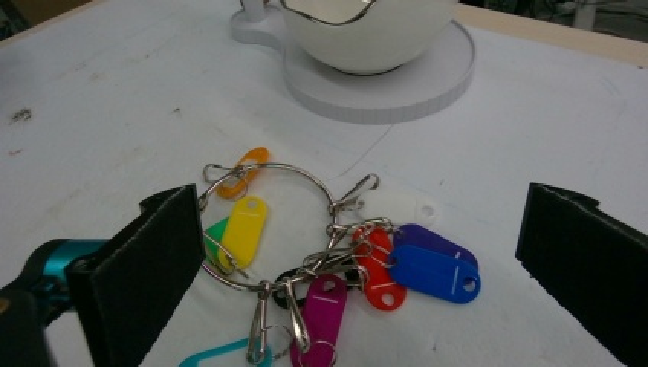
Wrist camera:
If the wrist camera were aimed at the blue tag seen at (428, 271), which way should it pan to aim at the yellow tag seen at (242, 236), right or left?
left
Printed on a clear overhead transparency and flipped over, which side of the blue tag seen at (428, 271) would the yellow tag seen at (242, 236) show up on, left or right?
right
